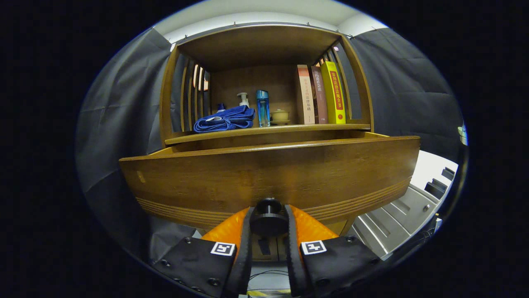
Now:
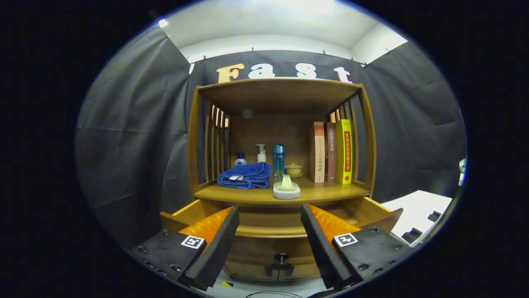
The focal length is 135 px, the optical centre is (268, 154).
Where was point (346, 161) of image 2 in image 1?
[337, 99]
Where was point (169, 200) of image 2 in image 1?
hidden
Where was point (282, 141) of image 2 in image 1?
[266, 89]
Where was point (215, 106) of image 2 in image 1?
[195, 62]
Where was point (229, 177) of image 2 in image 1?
[206, 119]
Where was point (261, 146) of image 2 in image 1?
[243, 94]
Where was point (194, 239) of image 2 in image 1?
on the gripper
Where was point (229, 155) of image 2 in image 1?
[209, 110]
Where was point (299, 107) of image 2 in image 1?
[281, 55]
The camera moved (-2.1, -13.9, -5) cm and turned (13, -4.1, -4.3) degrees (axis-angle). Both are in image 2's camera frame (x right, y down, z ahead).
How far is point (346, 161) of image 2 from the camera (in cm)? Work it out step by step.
Match in image 1: (337, 99)
Lens distortion: too large to triangulate
Depth ~ 45.0 cm
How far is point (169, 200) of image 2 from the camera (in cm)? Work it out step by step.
Match in image 1: hidden, so can't triangulate
Depth ~ 79.5 cm
